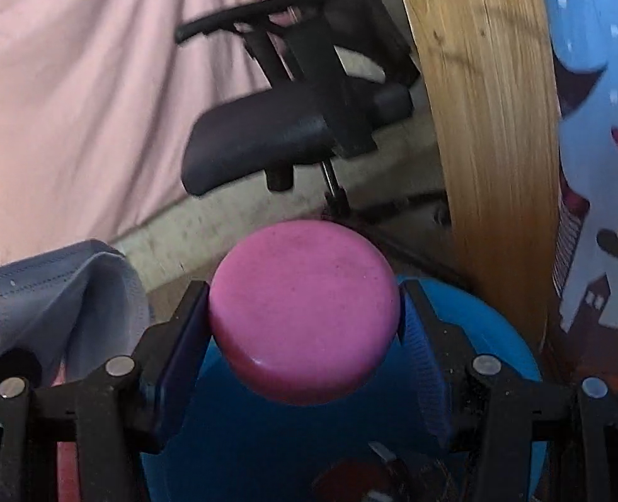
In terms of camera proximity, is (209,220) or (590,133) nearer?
(590,133)

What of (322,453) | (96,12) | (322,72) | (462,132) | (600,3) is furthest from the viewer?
(96,12)

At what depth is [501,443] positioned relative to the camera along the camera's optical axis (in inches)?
2.24

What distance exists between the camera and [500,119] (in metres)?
0.466

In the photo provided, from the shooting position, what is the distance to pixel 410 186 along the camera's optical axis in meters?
1.253

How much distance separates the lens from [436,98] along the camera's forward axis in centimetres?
56.3

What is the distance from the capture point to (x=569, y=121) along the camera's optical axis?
16.3 cm

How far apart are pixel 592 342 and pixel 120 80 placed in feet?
3.762

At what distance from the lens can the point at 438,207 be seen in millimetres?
1072

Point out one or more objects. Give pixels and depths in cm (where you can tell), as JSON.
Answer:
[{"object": "blue bin", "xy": [484, 347]}, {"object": "pink lid", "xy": [304, 315], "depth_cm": 9.9}]

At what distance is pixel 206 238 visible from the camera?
4.181ft

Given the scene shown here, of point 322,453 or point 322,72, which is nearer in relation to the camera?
point 322,453

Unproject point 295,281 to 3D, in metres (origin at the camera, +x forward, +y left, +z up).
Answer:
(0.105, 0.004, -0.008)

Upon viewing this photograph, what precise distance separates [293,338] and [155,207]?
1135mm

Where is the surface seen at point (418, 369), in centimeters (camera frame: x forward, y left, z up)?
(9.4, -2.8, -3.1)

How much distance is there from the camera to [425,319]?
97mm

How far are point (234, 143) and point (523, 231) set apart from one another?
48.3 centimetres

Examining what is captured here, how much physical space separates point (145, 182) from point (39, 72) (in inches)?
18.63
